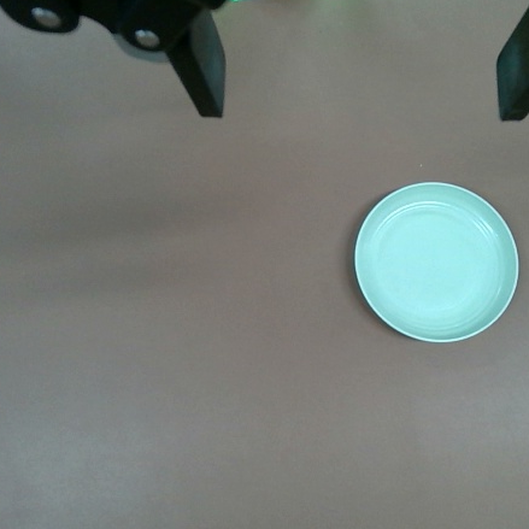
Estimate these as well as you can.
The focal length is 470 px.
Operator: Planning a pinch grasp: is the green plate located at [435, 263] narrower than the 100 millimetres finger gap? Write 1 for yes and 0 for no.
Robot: 0
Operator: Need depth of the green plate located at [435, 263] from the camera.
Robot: The camera is 581 millimetres from the green plate located at [435, 263].
